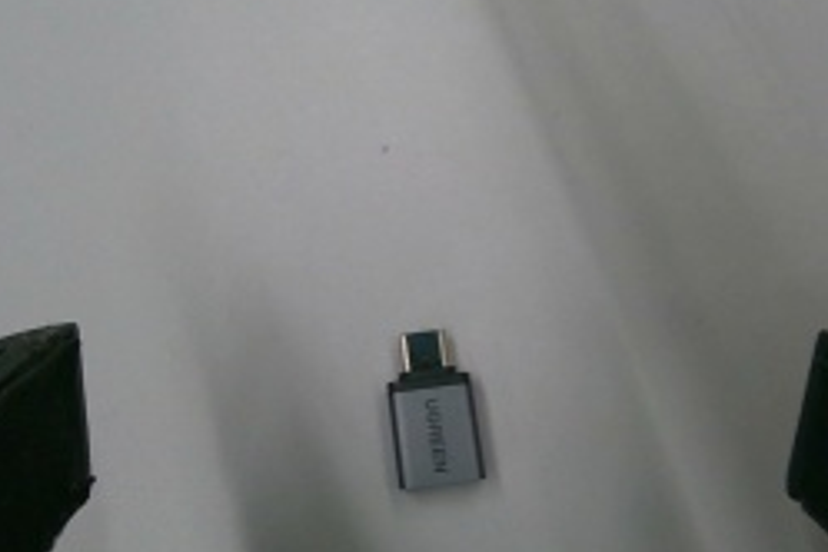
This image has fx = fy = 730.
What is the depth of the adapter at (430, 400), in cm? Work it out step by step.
Actual size ≈ 2.6 cm
Endpoints: (421, 335), (442, 483)
Apparent size = √((442 − 421)² + (483 − 335)²) = 149 px
Depth = focal length × actual size / apparent size = 730 × 2.6 / 149 = 12.7 cm
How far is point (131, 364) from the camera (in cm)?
13.5
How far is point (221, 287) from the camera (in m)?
0.137
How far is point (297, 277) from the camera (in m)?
0.136
